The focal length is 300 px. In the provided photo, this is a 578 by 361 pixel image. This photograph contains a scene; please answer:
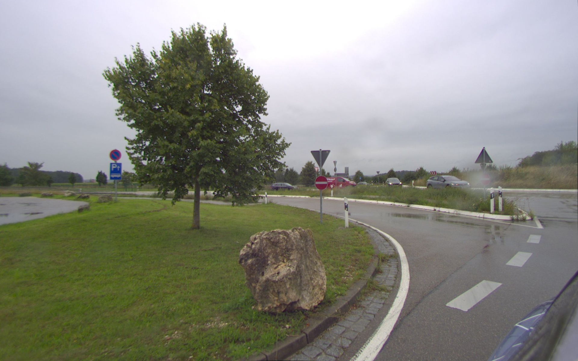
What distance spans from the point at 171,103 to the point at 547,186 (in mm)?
32738

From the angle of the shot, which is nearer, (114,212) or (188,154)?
(188,154)

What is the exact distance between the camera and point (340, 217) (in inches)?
549

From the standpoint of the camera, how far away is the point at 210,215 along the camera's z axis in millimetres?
13937

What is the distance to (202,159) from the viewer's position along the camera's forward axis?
707 cm

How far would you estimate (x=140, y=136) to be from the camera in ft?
24.6

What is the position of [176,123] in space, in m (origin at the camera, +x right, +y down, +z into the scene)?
(-2.61, -1.25, 7.19)

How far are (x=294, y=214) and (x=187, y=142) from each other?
32.4 ft

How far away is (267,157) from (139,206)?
7.42 metres

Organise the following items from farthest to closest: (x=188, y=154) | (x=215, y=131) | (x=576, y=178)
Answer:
(x=576, y=178) > (x=215, y=131) > (x=188, y=154)

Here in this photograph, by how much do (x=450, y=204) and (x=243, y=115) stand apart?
12391 mm

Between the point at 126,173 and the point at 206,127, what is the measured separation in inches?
96.3

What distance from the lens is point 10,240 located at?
6279 millimetres

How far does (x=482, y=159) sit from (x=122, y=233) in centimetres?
1592

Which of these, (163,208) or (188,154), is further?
(163,208)

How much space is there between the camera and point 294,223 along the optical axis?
1219 cm

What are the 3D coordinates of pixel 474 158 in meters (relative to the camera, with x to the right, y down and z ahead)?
(9.49, -0.88, 14.95)

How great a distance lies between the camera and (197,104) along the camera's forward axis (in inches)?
283

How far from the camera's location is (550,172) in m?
31.5

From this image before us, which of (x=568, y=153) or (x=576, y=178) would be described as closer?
(x=576, y=178)

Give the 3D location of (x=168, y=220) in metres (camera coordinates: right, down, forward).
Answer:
(-4.10, 1.49, 10.52)

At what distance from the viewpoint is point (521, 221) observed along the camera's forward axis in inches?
470

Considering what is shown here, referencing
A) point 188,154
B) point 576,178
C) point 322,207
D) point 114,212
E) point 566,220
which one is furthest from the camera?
point 576,178
